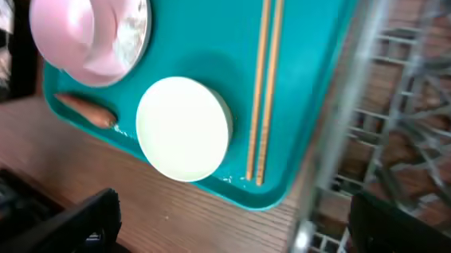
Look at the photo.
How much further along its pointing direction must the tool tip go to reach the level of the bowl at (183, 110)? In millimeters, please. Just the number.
191

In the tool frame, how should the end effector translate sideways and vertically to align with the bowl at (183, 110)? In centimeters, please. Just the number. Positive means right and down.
-5.7, 5.2

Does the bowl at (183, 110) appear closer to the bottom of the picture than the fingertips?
no

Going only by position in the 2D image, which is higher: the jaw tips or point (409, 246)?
the jaw tips

